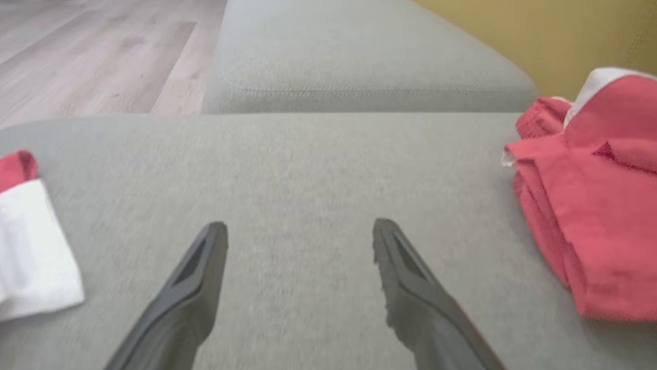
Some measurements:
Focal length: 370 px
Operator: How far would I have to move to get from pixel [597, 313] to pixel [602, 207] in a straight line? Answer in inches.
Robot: 2 in
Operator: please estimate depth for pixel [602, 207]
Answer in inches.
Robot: 8 in
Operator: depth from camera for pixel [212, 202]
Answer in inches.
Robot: 10 in
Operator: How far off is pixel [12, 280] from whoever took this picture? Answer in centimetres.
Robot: 17 cm
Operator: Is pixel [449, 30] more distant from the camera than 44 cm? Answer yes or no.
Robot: yes
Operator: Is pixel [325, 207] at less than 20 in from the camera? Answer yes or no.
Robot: yes
